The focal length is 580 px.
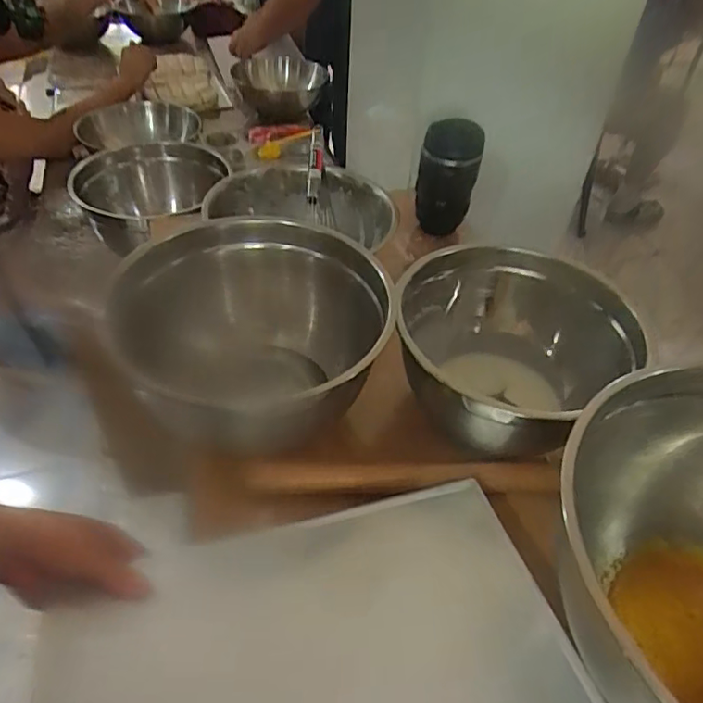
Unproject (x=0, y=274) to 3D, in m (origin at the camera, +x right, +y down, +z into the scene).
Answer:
(-0.982, -0.215, 1.609)

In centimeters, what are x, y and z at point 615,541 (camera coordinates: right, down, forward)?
(23.2, 16.7, 50.6)

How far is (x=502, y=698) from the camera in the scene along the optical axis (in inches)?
15.90

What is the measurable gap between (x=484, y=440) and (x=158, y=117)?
1360mm

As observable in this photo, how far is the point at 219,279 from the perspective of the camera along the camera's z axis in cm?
67.5

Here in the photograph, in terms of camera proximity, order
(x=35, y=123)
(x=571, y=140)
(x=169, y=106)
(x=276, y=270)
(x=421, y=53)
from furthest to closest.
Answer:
(x=169, y=106) > (x=35, y=123) > (x=571, y=140) > (x=421, y=53) > (x=276, y=270)

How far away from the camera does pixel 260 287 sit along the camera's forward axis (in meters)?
0.661

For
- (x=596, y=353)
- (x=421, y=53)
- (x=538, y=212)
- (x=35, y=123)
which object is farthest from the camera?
(x=35, y=123)

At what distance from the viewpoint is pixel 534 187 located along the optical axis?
1.018m

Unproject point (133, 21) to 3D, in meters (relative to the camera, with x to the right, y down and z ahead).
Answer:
(-0.914, -1.385, 2.422)

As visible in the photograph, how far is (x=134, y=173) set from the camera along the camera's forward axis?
1.091 metres

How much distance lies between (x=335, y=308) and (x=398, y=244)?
26.3 cm

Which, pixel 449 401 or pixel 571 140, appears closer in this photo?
pixel 449 401

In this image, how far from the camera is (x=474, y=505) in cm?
49.8

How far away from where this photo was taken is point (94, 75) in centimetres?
181.5

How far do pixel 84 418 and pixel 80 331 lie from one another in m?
0.268

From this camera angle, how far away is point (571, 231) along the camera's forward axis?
2294 mm

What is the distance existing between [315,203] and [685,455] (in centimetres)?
55.5

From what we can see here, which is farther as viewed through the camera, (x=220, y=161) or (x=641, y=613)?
(x=220, y=161)

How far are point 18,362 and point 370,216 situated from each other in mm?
1372

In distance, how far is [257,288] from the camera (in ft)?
2.170

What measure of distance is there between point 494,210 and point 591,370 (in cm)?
55.2

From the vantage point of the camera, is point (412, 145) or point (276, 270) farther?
point (412, 145)
